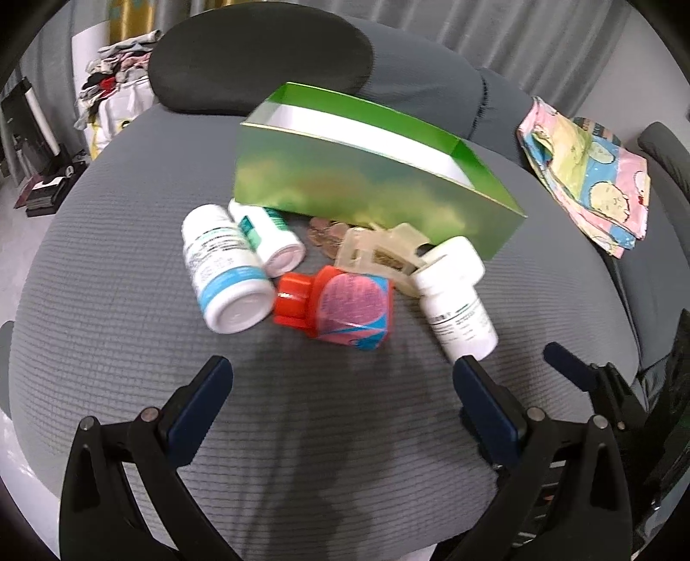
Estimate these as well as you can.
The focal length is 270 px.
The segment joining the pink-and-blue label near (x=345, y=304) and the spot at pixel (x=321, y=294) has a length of 1.8 cm.
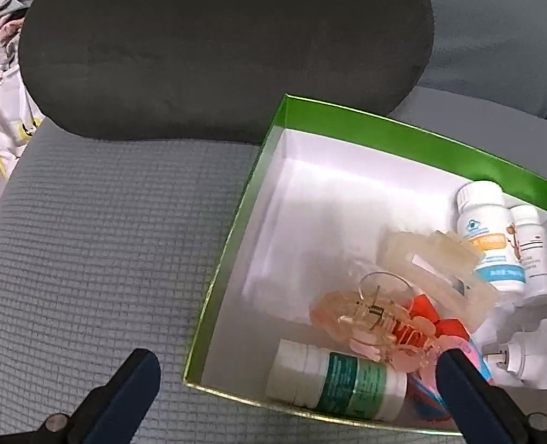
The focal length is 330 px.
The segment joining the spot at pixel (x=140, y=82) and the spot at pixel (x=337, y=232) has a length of 21.2 cm.
